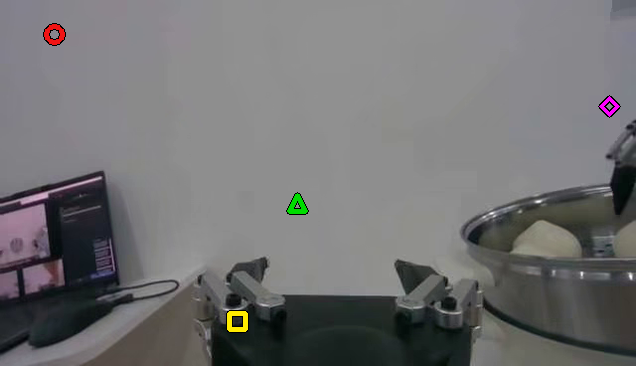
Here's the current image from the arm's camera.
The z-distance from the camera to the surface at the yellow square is 149 millimeters.
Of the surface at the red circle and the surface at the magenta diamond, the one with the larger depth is the surface at the red circle.
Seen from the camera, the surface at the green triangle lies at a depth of 700 millimeters.
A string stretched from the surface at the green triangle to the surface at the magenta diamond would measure 644 millimeters.
